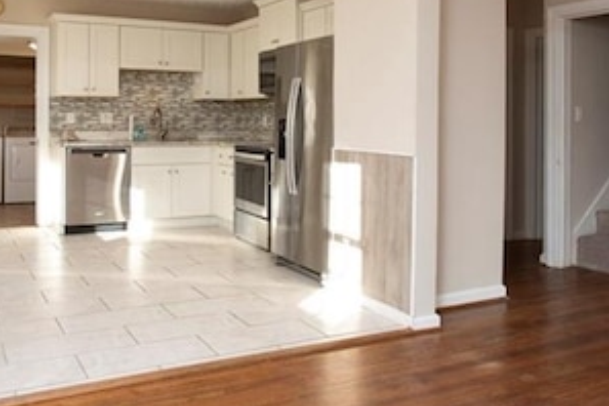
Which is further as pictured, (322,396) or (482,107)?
(482,107)

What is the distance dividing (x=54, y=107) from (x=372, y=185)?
13.4 feet

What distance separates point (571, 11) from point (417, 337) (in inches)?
116

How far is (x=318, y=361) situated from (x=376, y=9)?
6.86 ft

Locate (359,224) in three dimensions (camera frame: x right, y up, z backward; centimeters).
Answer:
(36, -12, -419)

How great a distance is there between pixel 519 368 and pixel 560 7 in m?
3.08

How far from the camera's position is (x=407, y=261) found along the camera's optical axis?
12.4ft

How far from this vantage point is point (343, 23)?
13.6 ft

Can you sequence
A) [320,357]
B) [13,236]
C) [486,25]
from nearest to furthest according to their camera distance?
[320,357] < [486,25] < [13,236]

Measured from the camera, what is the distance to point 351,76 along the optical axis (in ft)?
13.6

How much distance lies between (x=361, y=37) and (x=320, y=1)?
3.55ft

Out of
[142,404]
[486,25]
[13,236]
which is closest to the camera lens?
[142,404]

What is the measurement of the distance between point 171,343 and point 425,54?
211 centimetres

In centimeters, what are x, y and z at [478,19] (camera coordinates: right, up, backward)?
(117, 123, -416)

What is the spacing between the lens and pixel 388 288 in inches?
156

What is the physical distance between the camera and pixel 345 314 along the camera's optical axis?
157 inches

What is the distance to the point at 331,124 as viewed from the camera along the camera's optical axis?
440 centimetres

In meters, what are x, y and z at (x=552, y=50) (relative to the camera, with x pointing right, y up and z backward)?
(2.01, 1.25, -5.11)

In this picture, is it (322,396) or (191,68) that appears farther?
(191,68)

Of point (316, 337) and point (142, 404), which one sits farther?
point (316, 337)

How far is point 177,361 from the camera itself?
3194 millimetres

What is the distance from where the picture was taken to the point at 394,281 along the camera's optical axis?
3893mm

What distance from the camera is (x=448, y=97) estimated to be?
413 centimetres
